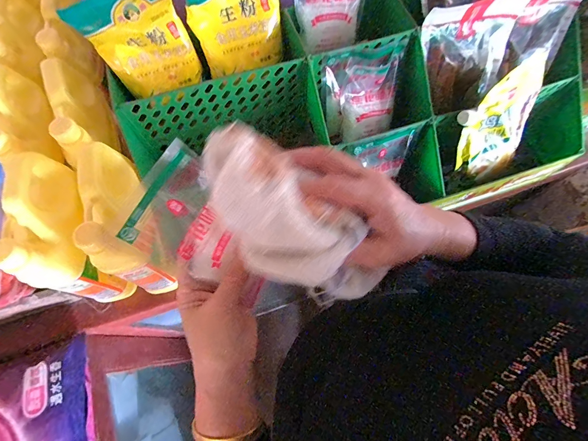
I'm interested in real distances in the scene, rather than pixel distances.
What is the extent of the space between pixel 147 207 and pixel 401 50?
386 mm

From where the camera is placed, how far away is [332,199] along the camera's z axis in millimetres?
231

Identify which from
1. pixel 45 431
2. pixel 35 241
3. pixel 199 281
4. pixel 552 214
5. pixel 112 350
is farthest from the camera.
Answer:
pixel 552 214

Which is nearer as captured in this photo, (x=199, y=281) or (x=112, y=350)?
(x=199, y=281)

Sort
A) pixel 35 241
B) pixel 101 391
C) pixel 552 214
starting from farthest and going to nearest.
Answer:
1. pixel 552 214
2. pixel 101 391
3. pixel 35 241

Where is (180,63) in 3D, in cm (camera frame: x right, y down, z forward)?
(-14.9, -20.7, 41.0)

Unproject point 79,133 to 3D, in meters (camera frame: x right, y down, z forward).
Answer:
(-0.256, -0.104, 0.373)

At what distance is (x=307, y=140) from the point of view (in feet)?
1.702

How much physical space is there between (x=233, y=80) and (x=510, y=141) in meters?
0.427

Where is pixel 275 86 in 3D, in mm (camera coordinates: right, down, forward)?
(-26, -186, 431)

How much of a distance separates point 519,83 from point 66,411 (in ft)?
2.487

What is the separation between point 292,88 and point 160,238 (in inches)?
11.15

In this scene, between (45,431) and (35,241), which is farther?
(45,431)

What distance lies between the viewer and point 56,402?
40.7 centimetres

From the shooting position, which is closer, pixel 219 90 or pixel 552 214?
pixel 219 90

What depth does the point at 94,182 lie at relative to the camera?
0.344m

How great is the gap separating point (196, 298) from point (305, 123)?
1.063 feet

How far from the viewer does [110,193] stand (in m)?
0.350

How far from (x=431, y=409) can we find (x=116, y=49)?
1.845ft

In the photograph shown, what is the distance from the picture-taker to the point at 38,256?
1.065 feet

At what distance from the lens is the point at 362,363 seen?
38.7 cm

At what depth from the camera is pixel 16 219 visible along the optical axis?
32.9cm

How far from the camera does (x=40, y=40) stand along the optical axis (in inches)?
15.92
